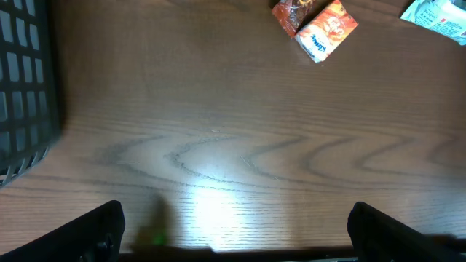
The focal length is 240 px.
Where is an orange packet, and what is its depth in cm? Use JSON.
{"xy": [324, 33], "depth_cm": 32.3}
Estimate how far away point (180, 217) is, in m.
0.377
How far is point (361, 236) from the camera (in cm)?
8.6
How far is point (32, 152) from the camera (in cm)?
26.2
